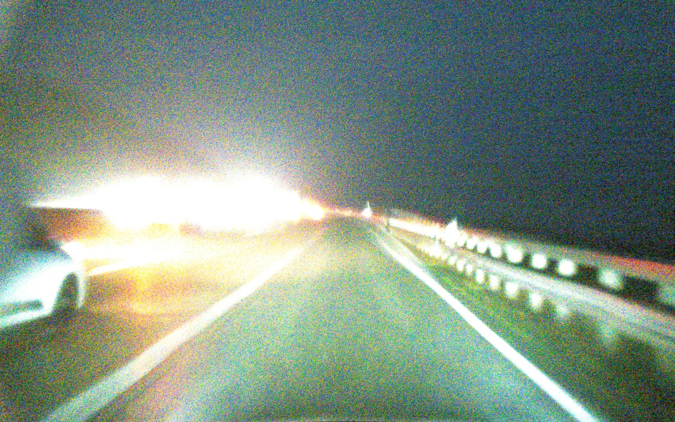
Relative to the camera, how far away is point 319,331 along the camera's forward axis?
283 inches

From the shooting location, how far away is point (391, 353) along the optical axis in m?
6.16

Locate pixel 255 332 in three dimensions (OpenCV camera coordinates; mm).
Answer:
(-1072, 1458, 6964)

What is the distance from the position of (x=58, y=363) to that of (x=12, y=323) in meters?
0.69

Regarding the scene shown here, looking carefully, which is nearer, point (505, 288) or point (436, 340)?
point (436, 340)

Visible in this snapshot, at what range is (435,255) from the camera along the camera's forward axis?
19.8 meters

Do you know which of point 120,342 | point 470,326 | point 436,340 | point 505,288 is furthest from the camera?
point 505,288

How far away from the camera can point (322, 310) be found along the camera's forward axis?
850 cm

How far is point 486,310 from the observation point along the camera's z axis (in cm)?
924

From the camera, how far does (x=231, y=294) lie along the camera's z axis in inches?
392

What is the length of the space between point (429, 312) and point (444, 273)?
587 centimetres

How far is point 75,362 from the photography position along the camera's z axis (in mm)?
5521

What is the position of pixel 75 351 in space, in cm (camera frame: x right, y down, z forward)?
(-279, 143, 592)

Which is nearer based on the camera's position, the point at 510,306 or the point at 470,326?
the point at 470,326

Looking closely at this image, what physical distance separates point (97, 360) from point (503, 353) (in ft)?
14.1

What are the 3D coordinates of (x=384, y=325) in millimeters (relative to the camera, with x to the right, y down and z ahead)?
(554, 1507, 7643)

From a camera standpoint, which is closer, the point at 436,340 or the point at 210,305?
the point at 436,340

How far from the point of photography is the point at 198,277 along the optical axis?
1242 centimetres

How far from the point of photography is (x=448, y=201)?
1623 cm

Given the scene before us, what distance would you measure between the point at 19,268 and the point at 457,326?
534cm

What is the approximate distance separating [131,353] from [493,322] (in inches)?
185

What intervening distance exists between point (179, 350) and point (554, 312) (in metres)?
5.76

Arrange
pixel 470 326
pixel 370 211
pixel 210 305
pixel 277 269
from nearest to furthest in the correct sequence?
pixel 470 326
pixel 210 305
pixel 277 269
pixel 370 211
